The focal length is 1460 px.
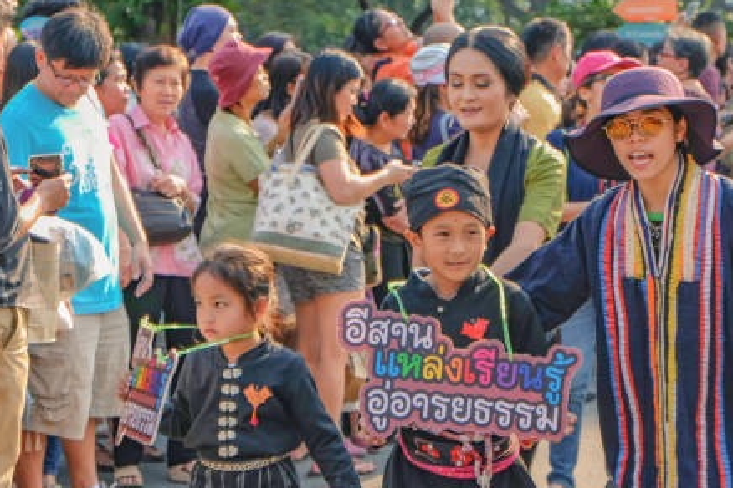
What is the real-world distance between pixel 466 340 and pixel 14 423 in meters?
1.75

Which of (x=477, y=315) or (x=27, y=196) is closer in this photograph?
(x=477, y=315)

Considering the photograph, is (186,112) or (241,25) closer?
(186,112)

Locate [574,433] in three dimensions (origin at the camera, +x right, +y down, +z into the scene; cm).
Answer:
(90, 82, 628)

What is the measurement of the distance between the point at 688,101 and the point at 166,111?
3545mm

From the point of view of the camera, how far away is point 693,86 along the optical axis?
819cm

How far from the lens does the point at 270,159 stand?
6922 millimetres

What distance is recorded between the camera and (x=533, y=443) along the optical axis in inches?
168

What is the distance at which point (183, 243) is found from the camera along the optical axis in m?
6.89

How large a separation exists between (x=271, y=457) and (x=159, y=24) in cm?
1116

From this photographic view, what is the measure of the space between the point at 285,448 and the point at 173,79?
2.86 metres

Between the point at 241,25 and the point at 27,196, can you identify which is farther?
the point at 241,25

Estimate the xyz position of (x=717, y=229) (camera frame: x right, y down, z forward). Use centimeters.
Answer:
(87, -4, 363)

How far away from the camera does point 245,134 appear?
22.1 ft

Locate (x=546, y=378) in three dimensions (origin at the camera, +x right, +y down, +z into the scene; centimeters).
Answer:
(46, 34, 372)

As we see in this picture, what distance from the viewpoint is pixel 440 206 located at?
154 inches

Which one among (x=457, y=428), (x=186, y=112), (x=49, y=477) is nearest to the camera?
(x=457, y=428)

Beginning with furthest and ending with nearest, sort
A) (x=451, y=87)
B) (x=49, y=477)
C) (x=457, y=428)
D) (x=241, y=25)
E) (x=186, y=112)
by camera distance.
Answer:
1. (x=241, y=25)
2. (x=186, y=112)
3. (x=49, y=477)
4. (x=451, y=87)
5. (x=457, y=428)

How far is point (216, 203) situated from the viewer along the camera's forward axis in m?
6.87

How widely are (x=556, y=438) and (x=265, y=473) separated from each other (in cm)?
94

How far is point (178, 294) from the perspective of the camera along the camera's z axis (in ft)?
22.6

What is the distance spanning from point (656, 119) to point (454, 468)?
1075 millimetres

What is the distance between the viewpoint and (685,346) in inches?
142
